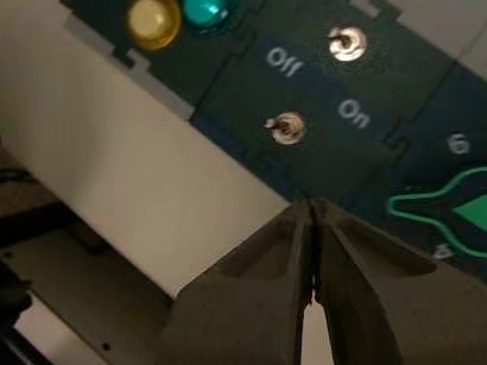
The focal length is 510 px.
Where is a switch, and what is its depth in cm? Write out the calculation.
Position in the image: (290, 128)
Edge pixels: (267, 128), (305, 128)
Apparent span = 305 - 267 = 38 px
Real span ≈ 2.1 cm
Distance from the camera = focal length × real span / apparent span = 510 × 2.1 / 38 = 28.2 cm
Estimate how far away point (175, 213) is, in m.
0.382
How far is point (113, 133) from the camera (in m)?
0.392
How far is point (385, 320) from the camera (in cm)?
7.4
